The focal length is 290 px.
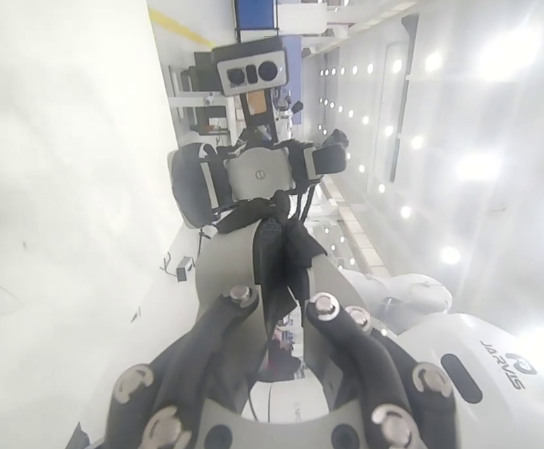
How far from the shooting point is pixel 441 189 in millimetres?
5161

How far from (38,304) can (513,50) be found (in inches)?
220.36

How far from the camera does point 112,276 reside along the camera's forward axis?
45.3 centimetres

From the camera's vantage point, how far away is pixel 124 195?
0.51m

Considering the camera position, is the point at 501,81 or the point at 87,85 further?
the point at 501,81

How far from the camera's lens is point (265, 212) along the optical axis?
0.13 meters

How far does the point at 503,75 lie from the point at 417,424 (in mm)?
5558

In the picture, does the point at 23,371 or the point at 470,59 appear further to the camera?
the point at 470,59

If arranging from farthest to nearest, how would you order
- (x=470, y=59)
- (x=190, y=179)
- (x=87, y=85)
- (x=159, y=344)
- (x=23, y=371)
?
1. (x=470, y=59)
2. (x=159, y=344)
3. (x=87, y=85)
4. (x=23, y=371)
5. (x=190, y=179)

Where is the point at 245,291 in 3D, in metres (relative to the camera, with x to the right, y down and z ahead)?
(-0.008, 0.022, 0.096)

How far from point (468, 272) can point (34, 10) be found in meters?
5.78

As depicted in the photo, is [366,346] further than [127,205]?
No

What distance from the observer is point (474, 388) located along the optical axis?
0.35 metres

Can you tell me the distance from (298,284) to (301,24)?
275.95 inches

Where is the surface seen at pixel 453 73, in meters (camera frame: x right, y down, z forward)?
(3.049, -2.511, 4.795)

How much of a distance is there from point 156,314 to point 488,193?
4.80 meters

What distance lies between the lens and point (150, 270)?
575mm

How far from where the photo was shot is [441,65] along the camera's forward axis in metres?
5.03

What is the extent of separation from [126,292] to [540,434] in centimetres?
57.2

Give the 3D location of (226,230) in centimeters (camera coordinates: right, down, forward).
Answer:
(-1.8, 0.3, 12.4)

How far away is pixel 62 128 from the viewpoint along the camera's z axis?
372mm

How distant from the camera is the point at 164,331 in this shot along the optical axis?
2.33 metres

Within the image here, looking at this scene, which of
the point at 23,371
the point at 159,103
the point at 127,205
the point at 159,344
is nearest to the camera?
the point at 23,371
